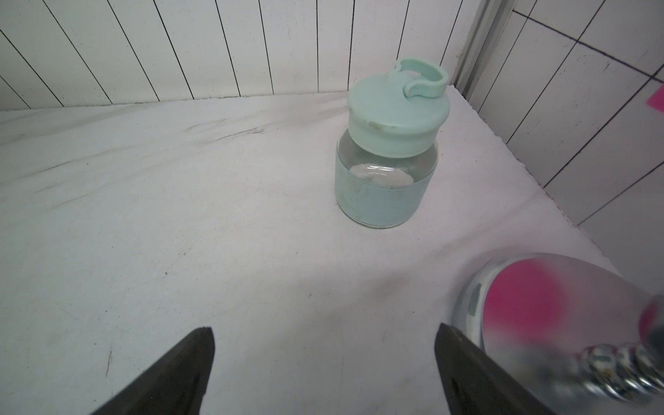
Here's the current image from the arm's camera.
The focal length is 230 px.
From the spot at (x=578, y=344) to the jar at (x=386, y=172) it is 0.137 meters.
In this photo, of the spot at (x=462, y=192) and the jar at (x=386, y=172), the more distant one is the spot at (x=462, y=192).
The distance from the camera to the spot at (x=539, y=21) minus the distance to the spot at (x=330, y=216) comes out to 0.051 meters.
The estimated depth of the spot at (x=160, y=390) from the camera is 0.066 meters.
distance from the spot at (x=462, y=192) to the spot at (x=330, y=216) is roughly 0.136 meters
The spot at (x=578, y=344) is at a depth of 0.127 meters.
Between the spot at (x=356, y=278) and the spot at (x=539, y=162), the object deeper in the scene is the spot at (x=539, y=162).
